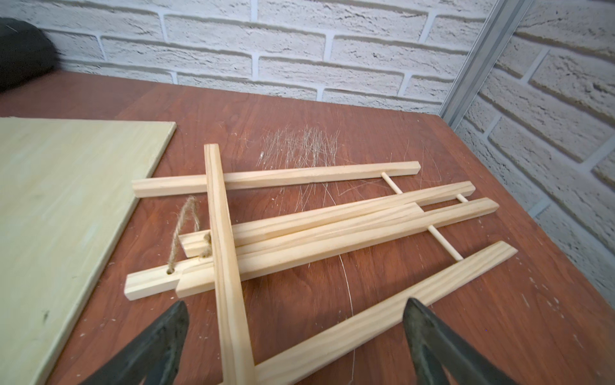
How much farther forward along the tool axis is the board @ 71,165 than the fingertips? Roughly 0.16 m.
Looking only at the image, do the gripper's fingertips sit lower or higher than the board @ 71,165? Lower.
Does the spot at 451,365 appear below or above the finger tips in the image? Below.
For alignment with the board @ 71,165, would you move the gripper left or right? Left.
